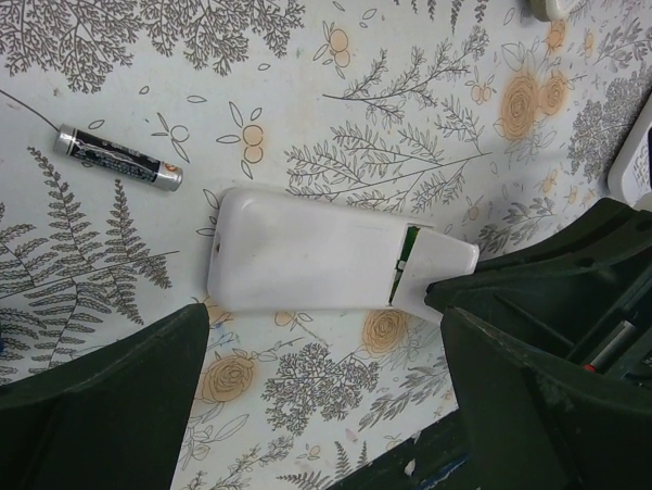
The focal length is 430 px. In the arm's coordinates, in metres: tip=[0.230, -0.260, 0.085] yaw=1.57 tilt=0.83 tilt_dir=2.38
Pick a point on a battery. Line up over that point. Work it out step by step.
Battery: pixel (75, 143)
Where the gripper would land: (260, 278)
Gap right in the picture ≈ -0.061 m
Gap up in the picture ≈ 0.058 m
Picture right, in the arm's axes = (cos(yaw), sin(yaw)) = (cos(1.57), sin(1.57)) = (0.001, 1.000)
Picture up, in the arm's axes = (-sin(yaw), cos(yaw)) = (-1.000, 0.001)
Move = gap right × picture right + gap up × picture up = -0.061 × (0.001, 1.000) + 0.058 × (-1.000, 0.001) = (-0.058, -0.061) m
New position = tip + move = (0.230, -0.260) + (-0.058, -0.061) = (0.172, -0.321) m
Length of the move = √((-0.058)² + (-0.061)²) = 0.084 m
Lined up to begin with (within 0.02 m)? 0.084 ≥ 0.02, so no
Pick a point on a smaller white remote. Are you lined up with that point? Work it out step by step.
Smaller white remote: pixel (627, 178)
Where the gripper would land: (260, 278)
Gap right in the picture ≈ 0.350 m
Gap up in the picture ≈ 0.021 m
Picture right, in the arm's axes = (cos(yaw), sin(yaw)) = (cos(1.57), sin(1.57)) = (0.001, 1.000)
Picture up, in the arm's axes = (-sin(yaw), cos(yaw)) = (-1.000, 0.001)
Move = gap right × picture right + gap up × picture up = 0.350 × (0.001, 1.000) + 0.021 × (-1.000, 0.001) = (-0.021, 0.350) m
New position = tip + move = (0.230, -0.260) + (-0.021, 0.350) = (0.209, 0.090) m
Length of the move = √((-0.021)² + 0.350²) = 0.351 m
Lined up (within 0.02 m)? 0.351 ≥ 0.02, so no
